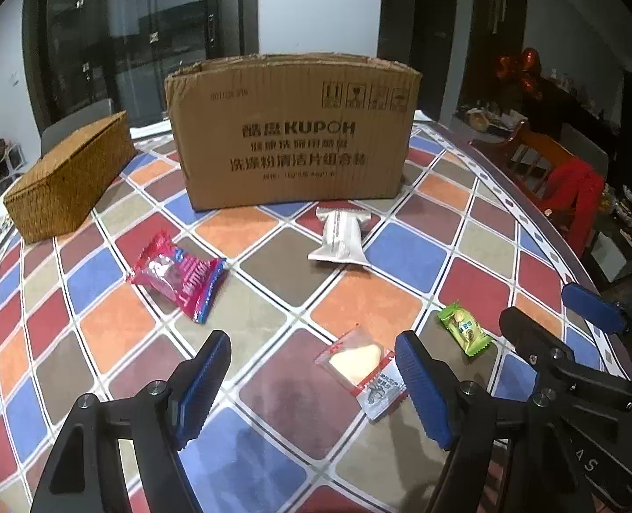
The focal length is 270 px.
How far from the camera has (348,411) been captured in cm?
14.5

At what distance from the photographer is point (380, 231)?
10.30 inches

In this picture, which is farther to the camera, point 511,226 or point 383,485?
point 511,226

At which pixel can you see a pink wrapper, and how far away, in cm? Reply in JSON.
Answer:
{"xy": [178, 276], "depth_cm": 18.3}

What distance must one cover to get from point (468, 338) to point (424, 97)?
328.0 cm

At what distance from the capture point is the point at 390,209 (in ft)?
0.94

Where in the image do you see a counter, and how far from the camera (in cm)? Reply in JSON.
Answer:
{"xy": [386, 303], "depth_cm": 20.2}

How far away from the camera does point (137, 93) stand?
110.7 cm

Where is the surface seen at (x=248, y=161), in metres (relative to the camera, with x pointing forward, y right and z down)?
(0.240, -0.064, -0.091)

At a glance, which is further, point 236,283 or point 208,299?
point 236,283

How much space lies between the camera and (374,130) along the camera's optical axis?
23.3 centimetres

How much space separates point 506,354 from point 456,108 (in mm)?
2595

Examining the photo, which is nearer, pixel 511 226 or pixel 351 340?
pixel 351 340

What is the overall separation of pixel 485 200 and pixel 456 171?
0.261 ft

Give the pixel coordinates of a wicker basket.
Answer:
[68, 185]

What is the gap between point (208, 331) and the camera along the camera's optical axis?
179 mm

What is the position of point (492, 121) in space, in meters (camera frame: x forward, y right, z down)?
(1.738, 1.517, -1.167)

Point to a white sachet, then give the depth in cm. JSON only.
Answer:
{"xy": [342, 237], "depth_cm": 21.6}

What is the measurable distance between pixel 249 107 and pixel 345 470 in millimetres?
273

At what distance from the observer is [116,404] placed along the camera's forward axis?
6.1cm

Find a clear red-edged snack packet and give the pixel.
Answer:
(360, 362)

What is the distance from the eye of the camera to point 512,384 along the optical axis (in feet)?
0.49

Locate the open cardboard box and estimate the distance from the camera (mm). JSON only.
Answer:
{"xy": [294, 137], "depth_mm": 229}
